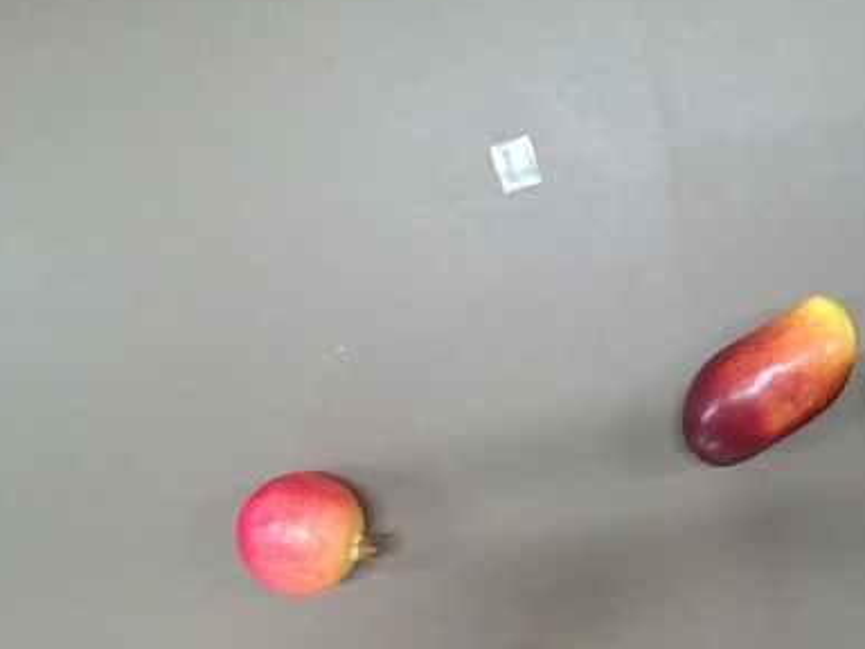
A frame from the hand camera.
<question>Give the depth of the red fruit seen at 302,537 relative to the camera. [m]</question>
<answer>It's 0.527 m away.</answer>
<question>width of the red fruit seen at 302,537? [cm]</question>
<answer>The red fruit seen at 302,537: about 7.7 cm.</answer>
